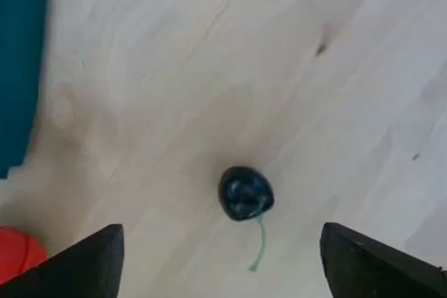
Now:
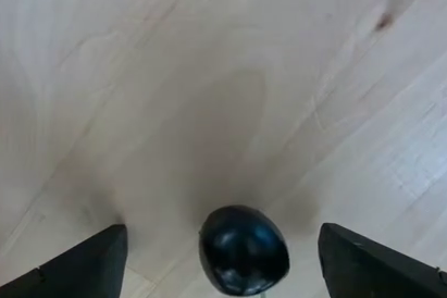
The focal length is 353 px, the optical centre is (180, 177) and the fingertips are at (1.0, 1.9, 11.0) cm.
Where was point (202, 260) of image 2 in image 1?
[220, 201]
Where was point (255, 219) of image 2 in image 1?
[252, 173]
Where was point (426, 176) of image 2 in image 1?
[367, 144]
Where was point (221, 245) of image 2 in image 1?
[231, 189]
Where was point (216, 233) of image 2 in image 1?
[227, 183]
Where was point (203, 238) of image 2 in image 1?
[220, 188]
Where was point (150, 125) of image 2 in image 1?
[184, 120]
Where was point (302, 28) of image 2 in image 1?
[272, 57]
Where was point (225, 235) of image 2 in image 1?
[233, 183]
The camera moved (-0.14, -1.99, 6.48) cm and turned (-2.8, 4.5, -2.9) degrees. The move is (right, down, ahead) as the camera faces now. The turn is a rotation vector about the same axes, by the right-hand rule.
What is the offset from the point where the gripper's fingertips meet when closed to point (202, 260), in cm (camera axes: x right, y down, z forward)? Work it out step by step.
In image 1: (220, 201)
Lens distortion: small
Without the rotation = (220, 201) rotated by (2.8, -4.5, 2.9) degrees = (191, 185)
Disparity in y = 185 - 260 = -75 px
Pixels from centre = 185 - 177 = 8 px
Depth = (focal length * move down - pixels from centre * move ahead) / disparity = (353 * (-1.99) - 8 * 6.48) / (-75) = (-702.47 - 51.84) / (-75) = -754.31 / (-75) = 10.1 cm
Right of the camera = (x - centre x) * depth / focal length = (202 - 180) * 10.1 / 353 = 0.6 cm
Down from the camera = (y - centre y) * depth / focal length = (260 - 177) * 10.1 / 353 = 2.4 cm
Offset = (right, down, depth) - fingertips = (0.6, 2.4, 10.1) - (1.0, 1.9, 11.0) = (-0.4, 0.5, -0.9) cm
Would the fingertips close on that exact spot? yes
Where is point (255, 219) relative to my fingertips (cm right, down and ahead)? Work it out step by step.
In image 1: (252, 173)
Lens distortion: small
Without the rotation = (252, 173) rotated by (2.8, -4.5, 2.9) degrees = (224, 159)
Disparity in y = 159 - 219 = -60 px
Pixels from centre = 159 - 177 = -18 px
Depth = (focal length * move down - pixels from centre * move ahead) / disparity = (353 * (-1.99) - (-18) * 6.48) / (-60) = (-702.47 - (-116.64)) / (-60) = -585.83 / (-60) = 9.8 cm
Right of the camera = (x - centre x) * depth / focal length = (255 - 180) * 9.8 / 353 = 2.1 cm
Down from the camera = (y - centre y) * depth / focal length = (219 - 177) * 9.8 / 353 = 1.2 cm
Offset = (right, down, depth) - fingertips = (2.1, 1.2, 9.8) - (1.0, 1.9, 11.0) = (1.1, -0.7, -1.2) cm
Would the fingertips close on that exact spot? maybe
